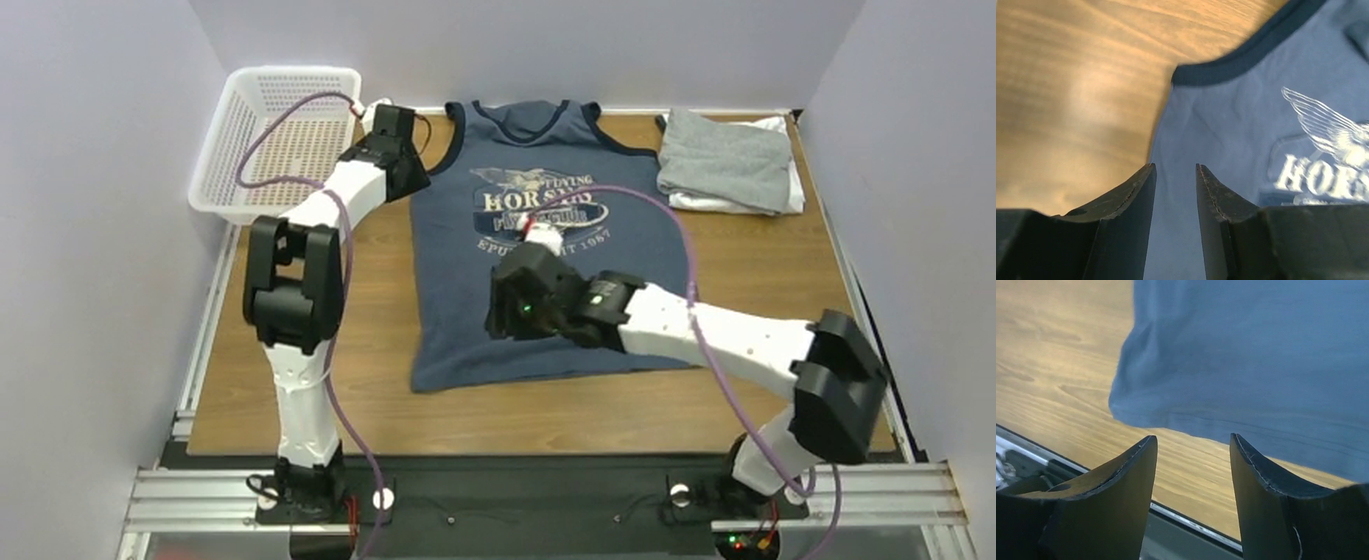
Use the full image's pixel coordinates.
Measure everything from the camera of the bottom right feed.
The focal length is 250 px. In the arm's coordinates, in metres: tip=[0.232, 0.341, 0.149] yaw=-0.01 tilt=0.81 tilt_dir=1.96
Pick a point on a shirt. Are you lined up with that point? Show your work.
Shirt: at (1283, 336)
Spot straight below the gripper: (1241, 410)
Gap right in the picture: about 0.040 m
Gap up in the picture: about 0.071 m
Picture right, in the arm's axes = (cos(yaw), sin(yaw)) = (cos(-0.01), sin(-0.01)) = (1.000, -0.010)
Picture up, in the arm's axes = (-sin(yaw), cos(yaw)) = (0.010, 1.000)
Move = gap right * picture right + gap up * picture up = 0.040 * (1.000, -0.010) + 0.071 * (0.010, 1.000) = (0.041, 0.071) m
New position = tip + move = (0.232, 0.341) + (0.041, 0.071) = (0.273, 0.412) m
Distance to move = sqrt(0.041^2 + 0.071^2) = 0.082 m
Lined up (within 0.02 m)? 0.082 >= 0.02, so no
